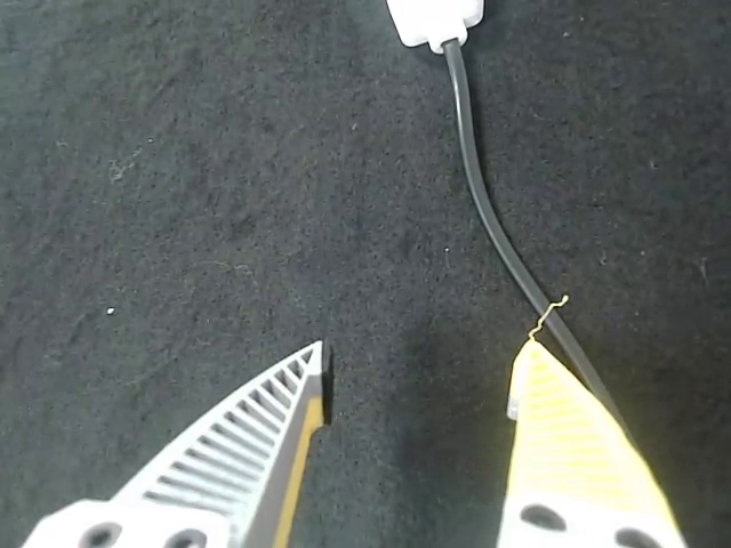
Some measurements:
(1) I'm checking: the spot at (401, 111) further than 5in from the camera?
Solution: yes
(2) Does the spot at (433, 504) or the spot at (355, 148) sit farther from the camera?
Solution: the spot at (355, 148)
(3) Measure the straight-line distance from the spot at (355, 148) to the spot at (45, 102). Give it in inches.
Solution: 5.4in
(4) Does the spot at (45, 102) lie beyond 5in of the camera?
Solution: yes
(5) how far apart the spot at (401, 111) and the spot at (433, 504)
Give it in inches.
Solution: 4.8in
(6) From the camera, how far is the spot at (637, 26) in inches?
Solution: 6.4in
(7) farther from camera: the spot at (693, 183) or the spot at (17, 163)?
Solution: the spot at (17, 163)
